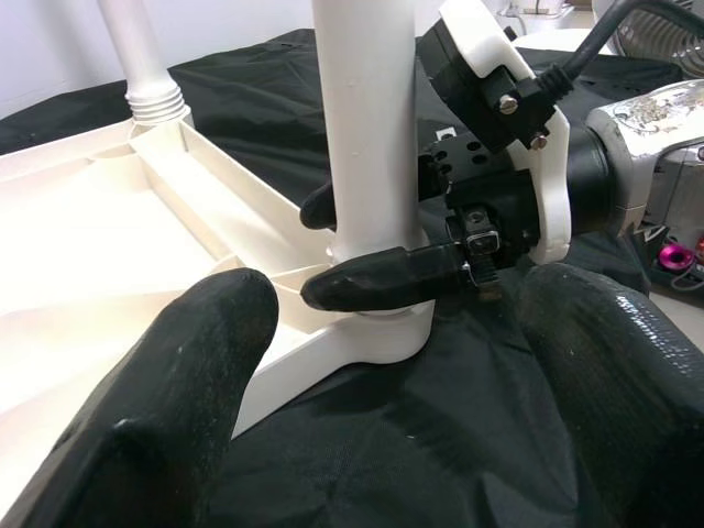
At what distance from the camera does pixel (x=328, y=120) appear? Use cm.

16.7 cm

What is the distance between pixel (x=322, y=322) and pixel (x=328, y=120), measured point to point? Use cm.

9.1 cm

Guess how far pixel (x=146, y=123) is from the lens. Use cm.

33.7 cm

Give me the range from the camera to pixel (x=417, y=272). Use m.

0.170 m

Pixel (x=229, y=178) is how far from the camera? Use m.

0.320 m

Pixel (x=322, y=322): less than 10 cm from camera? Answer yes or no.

No

